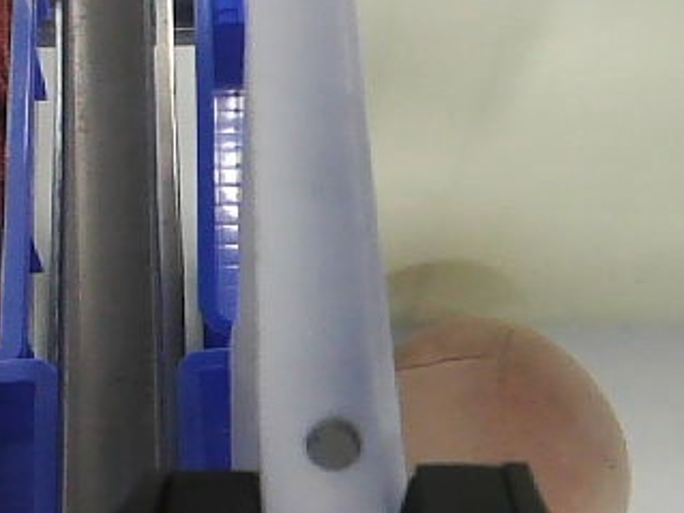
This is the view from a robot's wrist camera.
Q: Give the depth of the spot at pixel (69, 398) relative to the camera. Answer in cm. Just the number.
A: 38
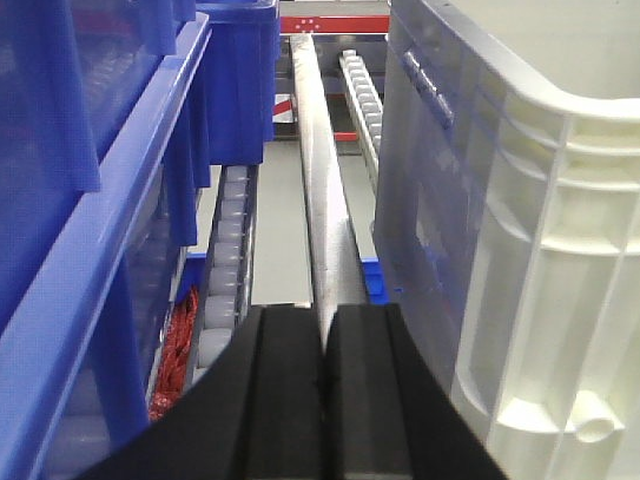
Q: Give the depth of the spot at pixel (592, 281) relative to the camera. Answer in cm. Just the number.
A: 20
